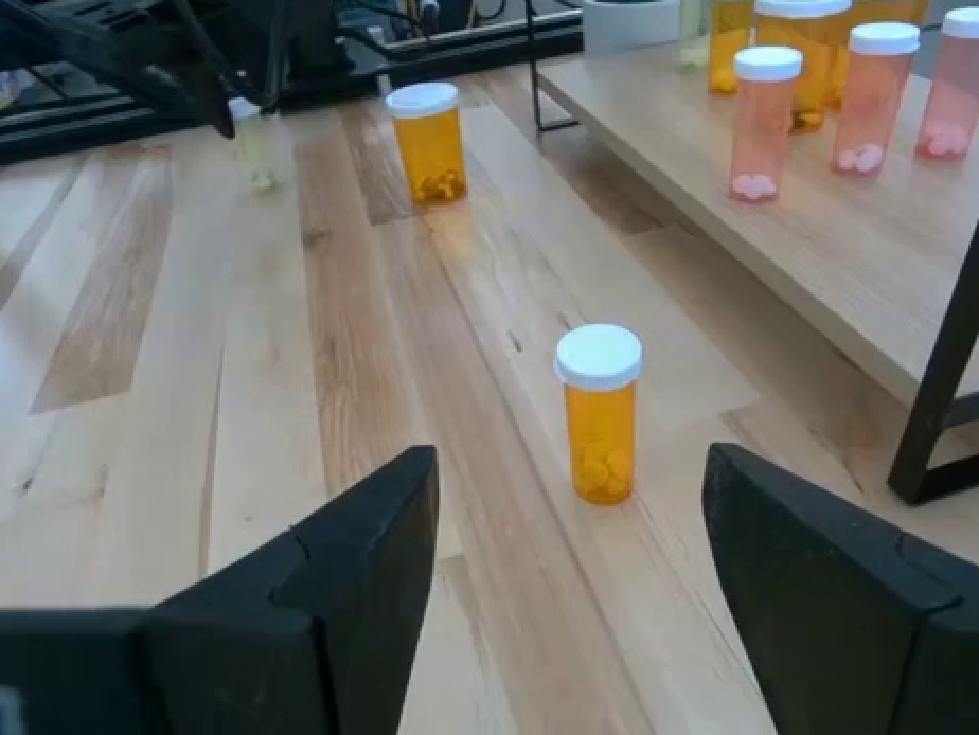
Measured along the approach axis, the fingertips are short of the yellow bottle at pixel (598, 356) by 105 mm.
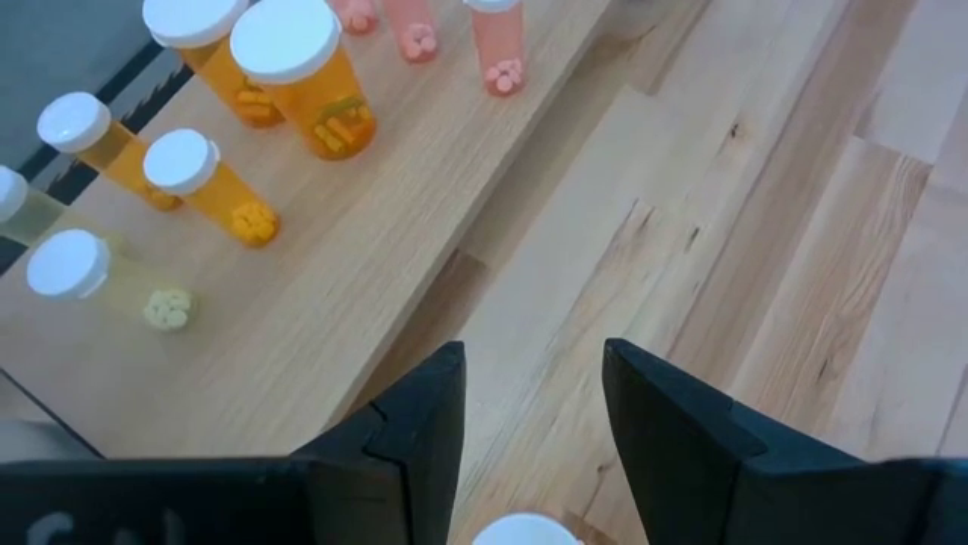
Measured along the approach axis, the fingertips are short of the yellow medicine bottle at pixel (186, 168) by 97 mm.
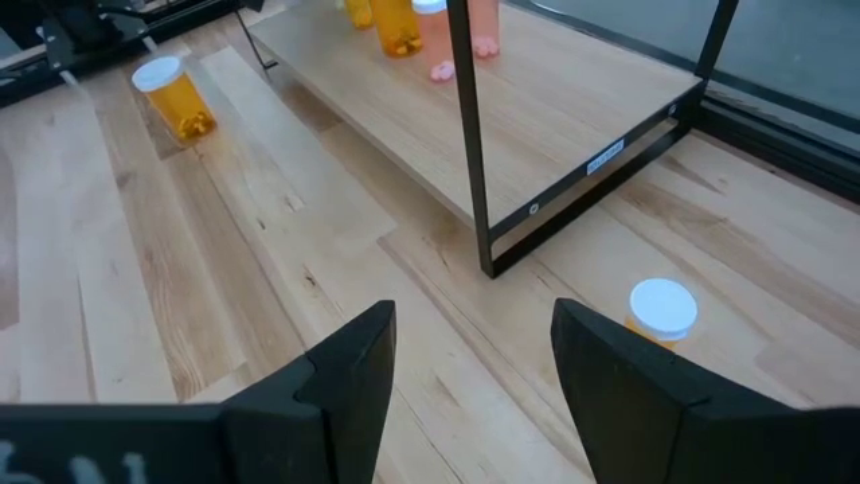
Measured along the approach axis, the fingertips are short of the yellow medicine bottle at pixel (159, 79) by 321 mm.
